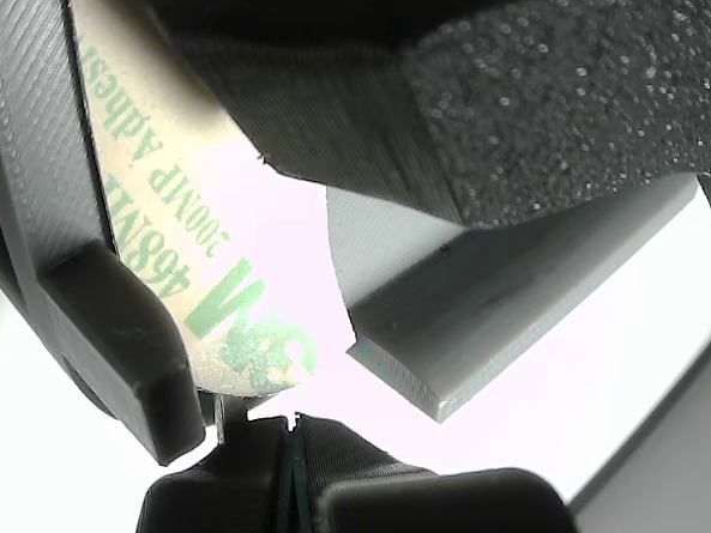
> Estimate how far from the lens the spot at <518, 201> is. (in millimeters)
73mm
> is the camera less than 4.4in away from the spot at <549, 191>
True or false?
true
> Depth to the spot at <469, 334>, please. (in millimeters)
127mm
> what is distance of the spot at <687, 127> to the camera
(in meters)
0.067m
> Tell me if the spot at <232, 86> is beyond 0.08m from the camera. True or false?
false
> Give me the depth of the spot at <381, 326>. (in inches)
5.0in
